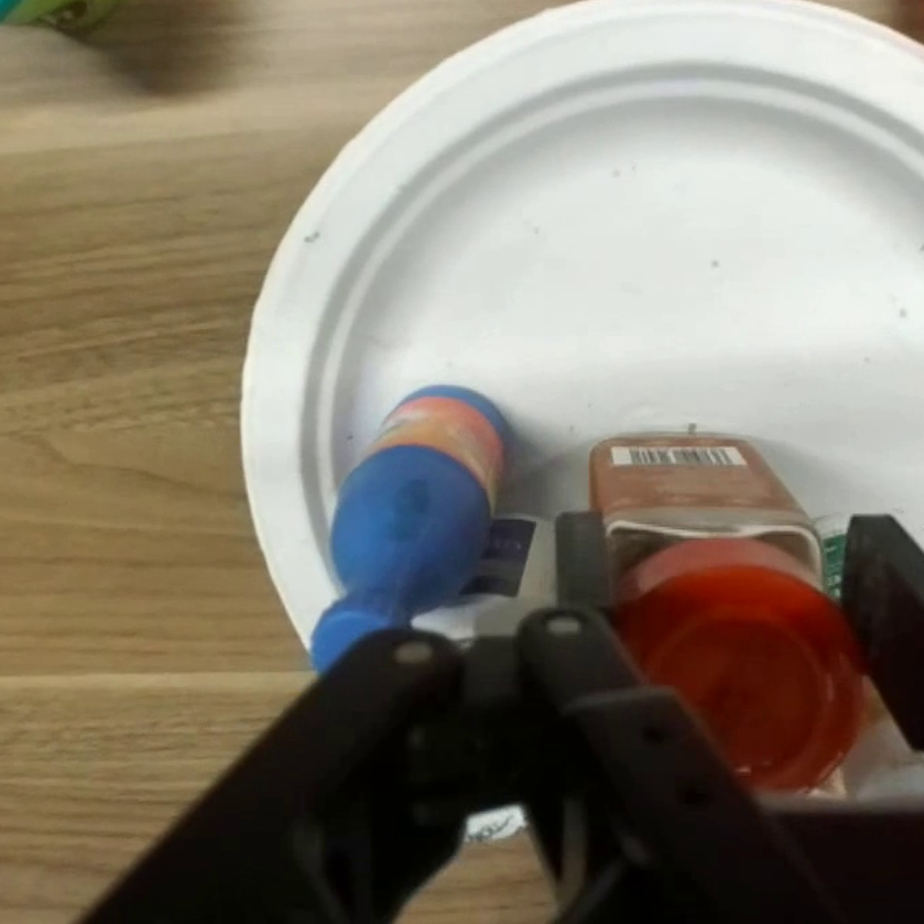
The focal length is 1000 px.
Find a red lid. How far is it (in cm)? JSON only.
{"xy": [735, 633], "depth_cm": 15.3}
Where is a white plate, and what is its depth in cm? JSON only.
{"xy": [691, 214], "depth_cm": 24.3}
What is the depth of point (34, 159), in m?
0.26
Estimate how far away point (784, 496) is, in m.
0.20
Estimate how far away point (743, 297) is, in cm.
24.8
